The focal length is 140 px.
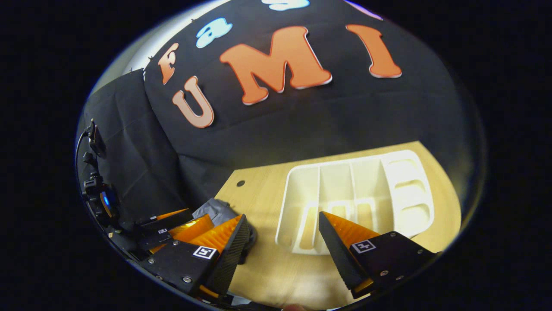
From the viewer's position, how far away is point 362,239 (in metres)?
0.073

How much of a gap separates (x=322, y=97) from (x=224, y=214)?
631mm

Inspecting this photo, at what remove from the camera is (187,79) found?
18.44 inches

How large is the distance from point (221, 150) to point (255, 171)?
255 mm

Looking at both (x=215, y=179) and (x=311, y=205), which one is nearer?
(x=311, y=205)

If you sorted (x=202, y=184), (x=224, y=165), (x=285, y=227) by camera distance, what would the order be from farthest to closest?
1. (x=202, y=184)
2. (x=224, y=165)
3. (x=285, y=227)

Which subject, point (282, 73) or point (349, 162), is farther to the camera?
point (282, 73)

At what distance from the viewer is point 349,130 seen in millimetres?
508

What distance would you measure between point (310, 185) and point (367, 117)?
1.248 feet

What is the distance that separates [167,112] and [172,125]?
0.116m

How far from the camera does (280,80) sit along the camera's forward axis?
1.374ft

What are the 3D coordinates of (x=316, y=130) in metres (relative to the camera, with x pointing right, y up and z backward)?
(0.169, 0.138, -0.556)

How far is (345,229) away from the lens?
95mm

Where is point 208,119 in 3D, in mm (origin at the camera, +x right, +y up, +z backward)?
(-360, 238, -636)

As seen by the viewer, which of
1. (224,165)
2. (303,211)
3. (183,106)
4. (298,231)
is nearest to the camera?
(298,231)

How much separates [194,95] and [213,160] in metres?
0.519

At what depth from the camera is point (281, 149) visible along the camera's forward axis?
688mm

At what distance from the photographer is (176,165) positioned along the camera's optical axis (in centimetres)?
91.5

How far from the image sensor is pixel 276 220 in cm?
44.5

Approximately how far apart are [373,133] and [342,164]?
1.083ft

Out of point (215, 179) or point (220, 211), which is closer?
point (220, 211)

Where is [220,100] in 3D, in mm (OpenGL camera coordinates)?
(-252, 301, -535)

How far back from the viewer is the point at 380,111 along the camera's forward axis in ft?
1.308
